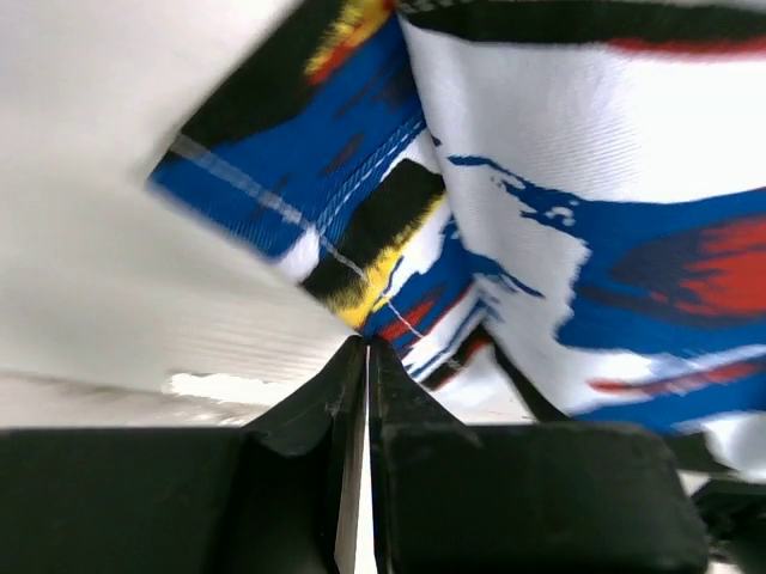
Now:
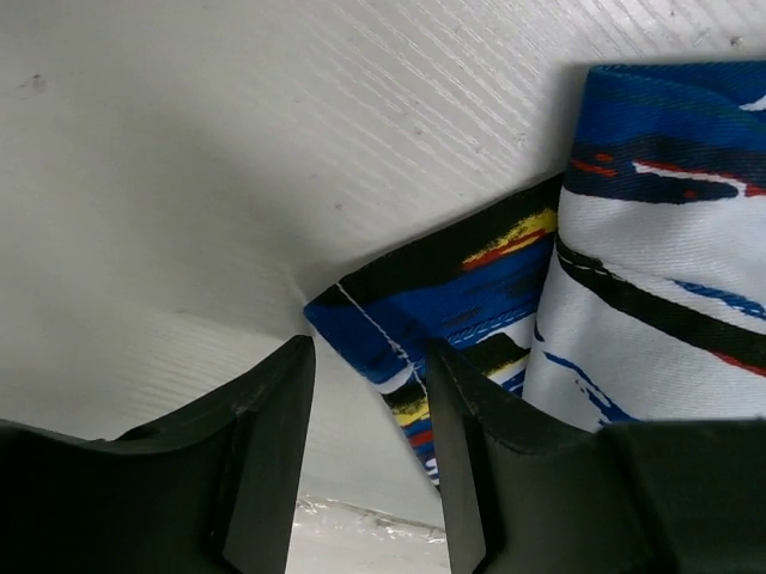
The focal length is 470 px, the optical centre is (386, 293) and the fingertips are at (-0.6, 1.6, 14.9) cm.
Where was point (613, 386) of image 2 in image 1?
[520, 158]
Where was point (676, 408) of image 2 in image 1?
[590, 151]
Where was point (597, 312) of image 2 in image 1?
[469, 64]
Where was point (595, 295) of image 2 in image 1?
[455, 41]
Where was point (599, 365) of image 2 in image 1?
[499, 136]
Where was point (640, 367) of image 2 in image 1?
[536, 113]
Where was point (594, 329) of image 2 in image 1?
[476, 90]
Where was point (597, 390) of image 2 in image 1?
[510, 174]
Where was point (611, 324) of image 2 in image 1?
[488, 72]
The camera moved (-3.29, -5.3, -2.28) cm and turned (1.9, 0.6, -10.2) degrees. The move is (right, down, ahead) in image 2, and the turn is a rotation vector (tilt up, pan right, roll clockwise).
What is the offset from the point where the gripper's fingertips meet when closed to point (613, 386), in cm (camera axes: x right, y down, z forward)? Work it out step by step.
In image 1: (520, 158)
Lens distortion: small
Without the rotation = (520, 158) rotated by (-1.9, -0.6, 10.2) degrees = (534, 200)
Parallax in y = 200 - 386 = -186 px
Pixels from centre = 200 - 293 = -93 px
Depth = (focal length * move down - pixels from centre * move ahead) / parallax = (470 * (-5.3) - (-93) * (-2.28)) / (-186) = (-2491 - 212.04) / (-186) = -2703.04 / (-186) = 14.5 cm
Right of the camera = (x - centre x) * depth / focal length = (613 - 386) * 14.5 / 470 = 7.0 cm
Down from the camera = (y - centre y) * depth / focal length = (386 - 293) * 14.5 / 470 = 2.9 cm
From the fingertips = (right, down, depth) - fingertips = (7.0, 2.9, 14.5) - (-0.6, 1.6, 14.9) = (7.6, 1.3, -0.4) cm
Between the fingers? no
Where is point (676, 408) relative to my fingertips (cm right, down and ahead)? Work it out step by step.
In image 1: (590, 151)
Lens distortion: small
Without the rotation = (590, 151) rotated by (-1.9, -0.6, 10.2) degrees = (603, 206)
Parallax in y = 206 - 408 = -202 px
Pixels from centre = 206 - 293 = -87 px
Depth = (focal length * move down - pixels from centre * move ahead) / parallax = (470 * (-5.3) - (-87) * (-2.28)) / (-202) = (-2491 - 198.36) / (-202) = -2689.36 / (-202) = 13.3 cm
Right of the camera = (x - centre x) * depth / focal length = (676 - 386) * 13.3 / 470 = 8.2 cm
Down from the camera = (y - centre y) * depth / focal length = (408 - 293) * 13.3 / 470 = 3.3 cm
From the fingertips = (right, down, depth) - fingertips = (8.2, 3.3, 13.3) - (-0.6, 1.6, 14.9) = (8.8, 1.7, -1.6) cm
Between the fingers? no
